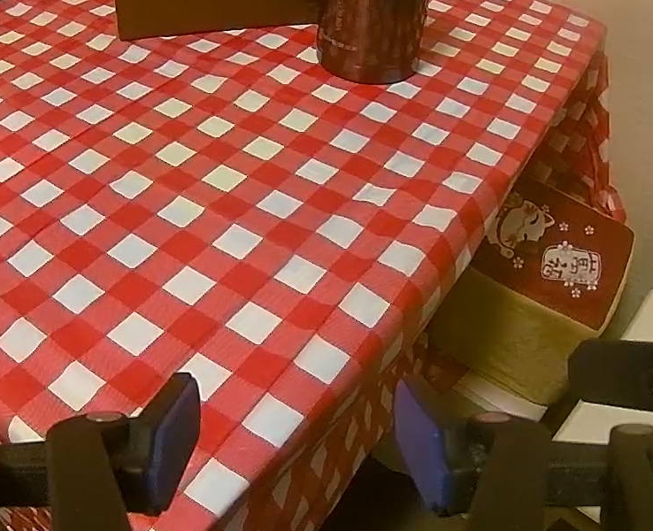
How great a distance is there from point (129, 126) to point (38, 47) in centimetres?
21.1

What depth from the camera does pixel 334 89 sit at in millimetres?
645

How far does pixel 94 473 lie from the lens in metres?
0.083

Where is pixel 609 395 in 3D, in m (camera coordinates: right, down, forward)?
(0.081, 0.038, 0.175)

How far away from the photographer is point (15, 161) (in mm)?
529

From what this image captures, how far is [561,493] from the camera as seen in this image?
92 mm

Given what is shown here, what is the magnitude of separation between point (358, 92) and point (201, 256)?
0.268 meters

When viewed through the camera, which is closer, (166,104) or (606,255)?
(166,104)

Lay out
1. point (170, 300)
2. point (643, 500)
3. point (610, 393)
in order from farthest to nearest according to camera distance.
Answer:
point (170, 300) > point (610, 393) > point (643, 500)

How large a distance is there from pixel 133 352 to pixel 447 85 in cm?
43.4

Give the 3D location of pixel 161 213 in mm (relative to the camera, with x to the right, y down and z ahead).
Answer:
(-128, -40, 500)

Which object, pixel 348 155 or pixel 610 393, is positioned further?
pixel 348 155

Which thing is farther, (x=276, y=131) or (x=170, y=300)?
(x=276, y=131)

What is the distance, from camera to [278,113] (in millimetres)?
609

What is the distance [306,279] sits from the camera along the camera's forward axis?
18.34 inches

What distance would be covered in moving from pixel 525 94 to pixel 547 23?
20.7 centimetres

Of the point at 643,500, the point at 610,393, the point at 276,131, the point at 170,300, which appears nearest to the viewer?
the point at 643,500

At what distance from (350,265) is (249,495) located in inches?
7.29

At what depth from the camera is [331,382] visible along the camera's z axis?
1.335 feet

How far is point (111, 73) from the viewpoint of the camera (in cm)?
64.1

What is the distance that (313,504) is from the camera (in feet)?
1.737

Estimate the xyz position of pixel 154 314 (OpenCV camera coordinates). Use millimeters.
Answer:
(-114, 33, 430)

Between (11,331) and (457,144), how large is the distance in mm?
410
